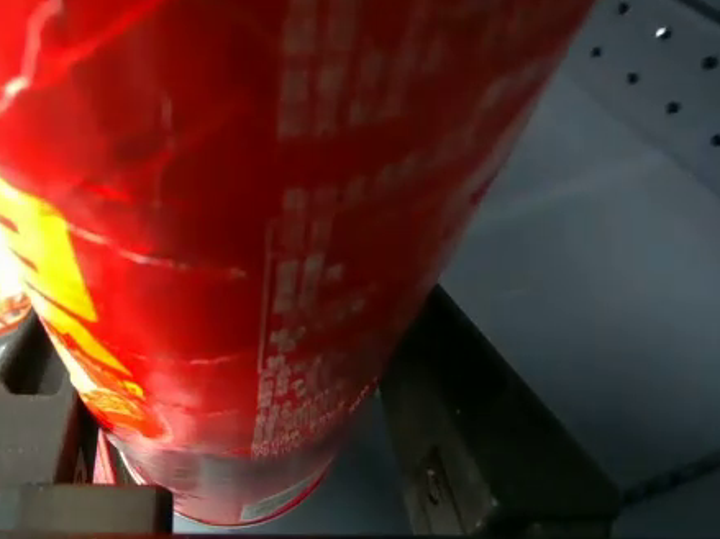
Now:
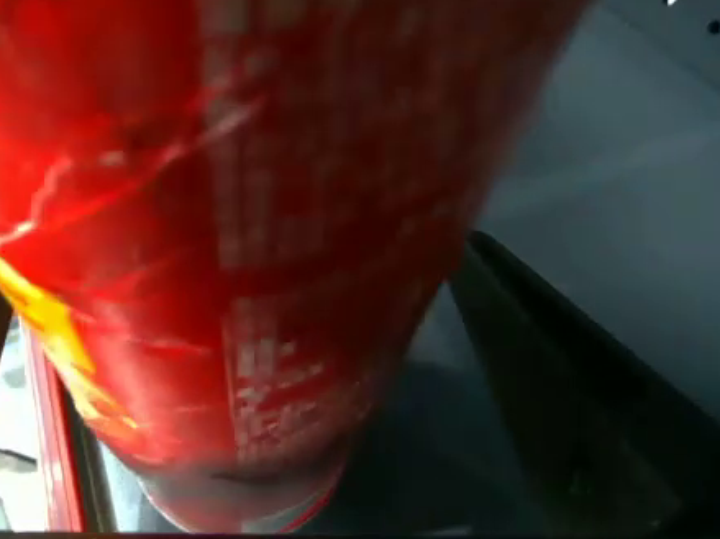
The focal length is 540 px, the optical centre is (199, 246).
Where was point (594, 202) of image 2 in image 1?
[541, 222]
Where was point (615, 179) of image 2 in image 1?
[559, 202]
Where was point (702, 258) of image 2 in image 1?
[628, 269]
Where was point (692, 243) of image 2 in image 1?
[621, 256]
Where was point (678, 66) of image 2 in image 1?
[608, 106]
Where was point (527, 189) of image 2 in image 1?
[485, 211]
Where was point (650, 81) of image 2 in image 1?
[587, 118]
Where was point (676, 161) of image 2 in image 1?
[609, 187]
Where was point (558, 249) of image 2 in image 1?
[511, 263]
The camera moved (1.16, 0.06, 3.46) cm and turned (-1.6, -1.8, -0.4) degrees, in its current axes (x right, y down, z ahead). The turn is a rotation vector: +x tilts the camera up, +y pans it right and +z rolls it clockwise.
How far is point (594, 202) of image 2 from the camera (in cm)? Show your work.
In image 1: (541, 222)
Lens distortion: small
Corrected for the turn = (541, 222) rotated by (1.6, 1.8, 0.4) degrees = (566, 209)
Disparity in x = 566 − 594 = -28 px
Pixels from centre = 566 − 199 = 367 px
Depth = (focal length × move right − pixels from centre × move ahead) / disparity = (540 × 1.16 − 367 × 3.46) / (-28) = (626.4 − 1269.82) / (-28) = -643.42 / (-28) = 23.0 cm
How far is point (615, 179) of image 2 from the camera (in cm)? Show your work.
In image 1: (559, 202)
Lens distortion: small
Corrected for the turn = (559, 202) rotated by (1.6, 1.8, 0.4) degrees = (585, 188)
Disparity in x = 585 − 615 = -30 px
Pixels from centre = 585 − 199 = 386 px
Depth = (focal length × move right − pixels from centre × move ahead) / disparity = (540 × 1.16 − 386 × 3.46) / (-30) = (626.4 − 1335.56) / (-30) = -709.16 / (-30) = 23.6 cm
